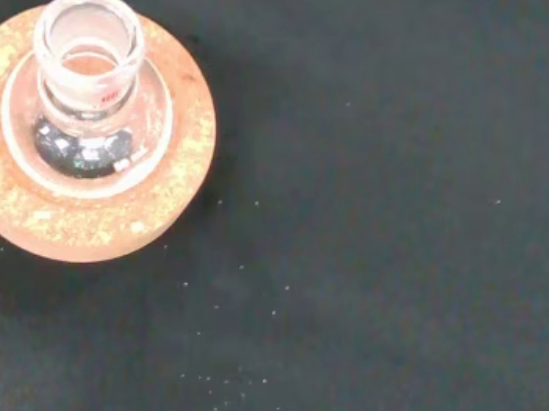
Operator: depth from camera for point [401, 208]
A: 88.9 cm
B: 33.9 cm
C: 54.9 cm
Robot: B: 33.9 cm
Operator: Who's farther from the camera here, point [468, 178] or point [58, 293]?
A: point [468, 178]
B: point [58, 293]
Robot: A: point [468, 178]
Operator: Compute the depth of point [24, 0] in camera coordinates.
A: 19.4 cm
B: 53.1 cm
C: 32.1 cm
Robot: C: 32.1 cm
Operator: How far off is point [177, 182] from whoever took this picture?
A: 29.1 cm
B: 13.3 cm
C: 19.7 cm
Robot: A: 29.1 cm
Operator: Give me the depth of point [149, 55].
A: 21.2 cm
B: 41.7 cm
C: 29.7 cm
Robot: C: 29.7 cm
Operator: Estimate the camera's range to point [404, 122].
A: 69.4 cm
B: 34.7 cm
C: 138.8 cm
Robot: B: 34.7 cm
Operator: Say how far point [149, 55] is from point [401, 208].
A: 10.6 cm
B: 47.4 cm
C: 22.4 cm
Robot: A: 10.6 cm
